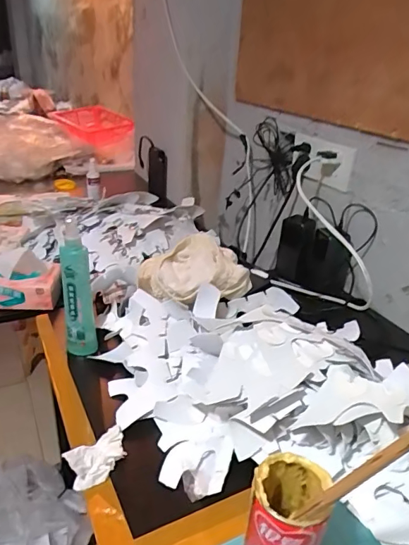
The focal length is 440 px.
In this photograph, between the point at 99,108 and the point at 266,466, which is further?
the point at 99,108

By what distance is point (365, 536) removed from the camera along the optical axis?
1.499 ft

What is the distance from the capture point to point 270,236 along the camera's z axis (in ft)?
3.360

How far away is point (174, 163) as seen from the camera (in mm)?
1199

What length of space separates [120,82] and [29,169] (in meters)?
0.391

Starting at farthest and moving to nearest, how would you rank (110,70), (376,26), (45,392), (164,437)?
1. (45,392)
2. (110,70)
3. (376,26)
4. (164,437)

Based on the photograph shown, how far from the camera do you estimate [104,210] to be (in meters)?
0.907

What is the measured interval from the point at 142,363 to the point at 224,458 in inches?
7.44

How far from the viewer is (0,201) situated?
3.856 feet

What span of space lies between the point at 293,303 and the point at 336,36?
1.459 feet

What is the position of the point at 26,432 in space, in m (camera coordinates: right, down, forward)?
(-0.675, 0.608, 1.648)

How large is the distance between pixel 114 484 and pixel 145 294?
298mm

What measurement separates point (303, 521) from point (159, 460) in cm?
23.1

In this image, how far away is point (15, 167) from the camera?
1299mm

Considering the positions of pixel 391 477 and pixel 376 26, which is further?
pixel 376 26

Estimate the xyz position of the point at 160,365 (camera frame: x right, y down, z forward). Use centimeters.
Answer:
(-6.4, 13.6, 63.4)

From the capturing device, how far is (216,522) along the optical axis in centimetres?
46.1

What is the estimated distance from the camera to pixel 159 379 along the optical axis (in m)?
0.620

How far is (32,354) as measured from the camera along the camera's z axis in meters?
1.702

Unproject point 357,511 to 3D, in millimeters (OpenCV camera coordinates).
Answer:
(165, 258, 474)

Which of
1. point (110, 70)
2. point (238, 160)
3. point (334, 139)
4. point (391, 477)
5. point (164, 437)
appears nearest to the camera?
point (391, 477)

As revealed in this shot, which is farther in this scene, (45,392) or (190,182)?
(45,392)

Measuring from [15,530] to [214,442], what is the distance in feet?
2.549
